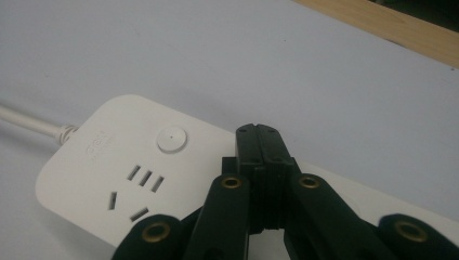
### Determine the vector, in centimetres, from the camera's origin to the round button, with components along x right, y down, z forward.
-2.7, 0.5, 11.3

### Report the vector from the camera to the white power strip as three numbers in centimetres, with axes x right, y down, z forward.
-5.4, 1.5, 10.7

